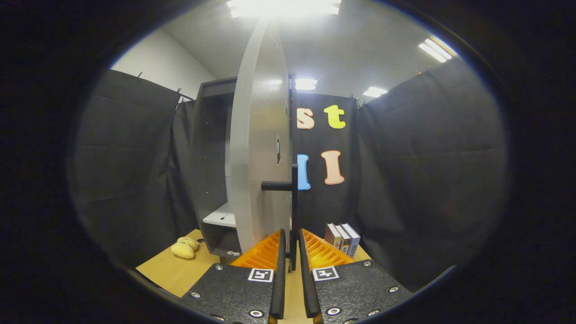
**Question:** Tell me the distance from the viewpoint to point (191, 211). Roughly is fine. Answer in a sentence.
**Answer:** The depth is 838 millimeters.

